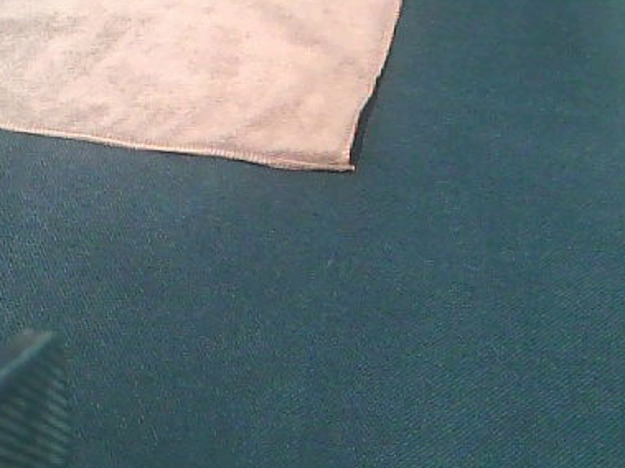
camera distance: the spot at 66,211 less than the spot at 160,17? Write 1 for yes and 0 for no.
1

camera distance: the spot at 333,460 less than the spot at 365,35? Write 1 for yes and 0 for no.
1

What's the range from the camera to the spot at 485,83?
Approximately 48.5 cm.

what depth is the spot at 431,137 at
Close to 46.2 cm.

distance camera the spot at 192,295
Roughly 41.2 cm from the viewpoint.

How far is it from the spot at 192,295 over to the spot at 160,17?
The distance is about 20.9 cm.

